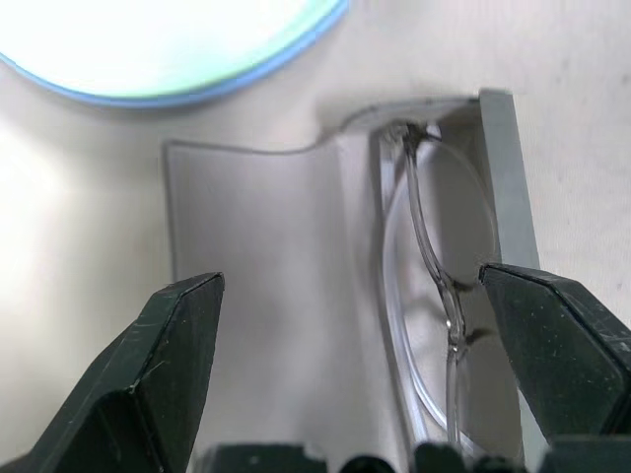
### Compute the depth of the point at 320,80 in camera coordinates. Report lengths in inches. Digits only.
5.8

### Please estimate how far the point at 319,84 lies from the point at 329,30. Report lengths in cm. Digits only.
2.2

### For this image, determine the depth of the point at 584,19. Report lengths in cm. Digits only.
13.8

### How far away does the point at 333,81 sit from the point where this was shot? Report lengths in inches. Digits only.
5.8

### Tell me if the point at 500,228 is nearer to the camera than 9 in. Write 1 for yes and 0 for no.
1

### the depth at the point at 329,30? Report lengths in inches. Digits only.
5.9

